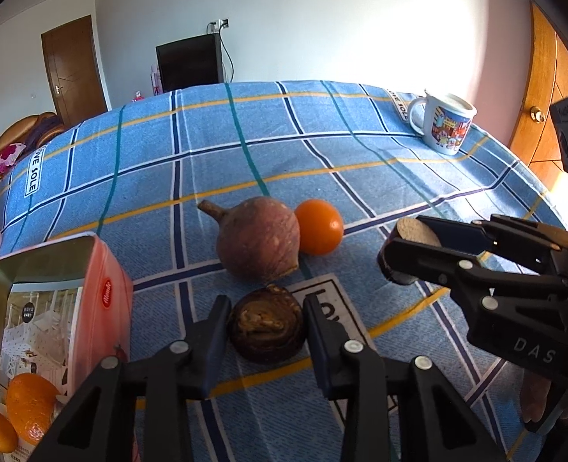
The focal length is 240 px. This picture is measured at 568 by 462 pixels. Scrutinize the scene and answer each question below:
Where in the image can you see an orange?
(318, 227)

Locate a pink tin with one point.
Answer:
(44, 326)

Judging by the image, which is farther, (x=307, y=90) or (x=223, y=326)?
(x=307, y=90)

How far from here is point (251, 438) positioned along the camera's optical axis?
0.079 m

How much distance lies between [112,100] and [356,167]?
13.952 ft

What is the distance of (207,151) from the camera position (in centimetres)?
24.9

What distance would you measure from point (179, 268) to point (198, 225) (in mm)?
40

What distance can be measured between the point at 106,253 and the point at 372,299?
6.30 inches

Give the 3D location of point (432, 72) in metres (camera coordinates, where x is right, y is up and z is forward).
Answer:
(0.705, 0.738, 0.762)

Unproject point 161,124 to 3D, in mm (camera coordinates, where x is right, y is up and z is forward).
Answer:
(-150, 137, 250)

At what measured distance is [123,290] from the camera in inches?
4.54

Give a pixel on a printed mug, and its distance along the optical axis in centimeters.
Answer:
(446, 121), 28.2 centimeters

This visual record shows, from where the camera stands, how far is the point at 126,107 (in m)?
0.244

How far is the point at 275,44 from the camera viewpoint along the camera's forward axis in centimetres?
105.1

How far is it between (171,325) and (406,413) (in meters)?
0.124

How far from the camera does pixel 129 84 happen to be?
7.092 feet

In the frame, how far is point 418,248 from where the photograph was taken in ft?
0.349

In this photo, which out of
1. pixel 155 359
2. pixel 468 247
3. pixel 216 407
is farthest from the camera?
pixel 468 247

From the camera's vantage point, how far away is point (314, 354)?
86 millimetres

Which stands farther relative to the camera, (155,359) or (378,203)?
(378,203)

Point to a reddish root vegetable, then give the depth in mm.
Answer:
[259, 238], 116 mm

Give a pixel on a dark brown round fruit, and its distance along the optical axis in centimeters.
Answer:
(268, 328), 9.4 centimeters
